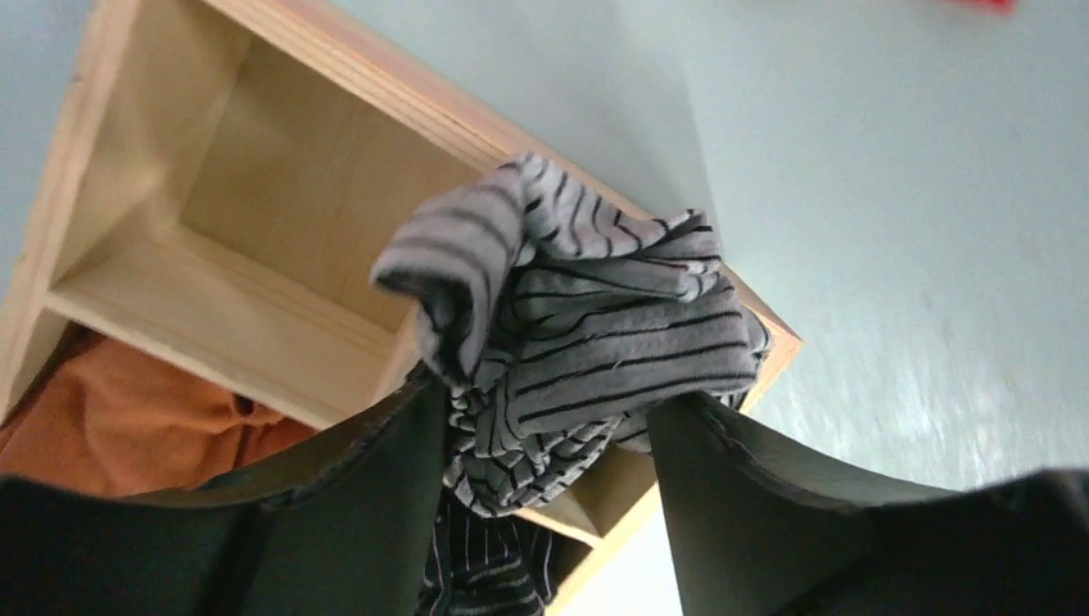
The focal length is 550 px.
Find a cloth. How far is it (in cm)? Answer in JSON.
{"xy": [587, 321], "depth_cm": 12.4}
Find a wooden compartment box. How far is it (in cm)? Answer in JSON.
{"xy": [262, 135], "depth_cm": 15.6}
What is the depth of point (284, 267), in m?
0.17
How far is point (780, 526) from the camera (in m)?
0.06
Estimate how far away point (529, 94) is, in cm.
15.8
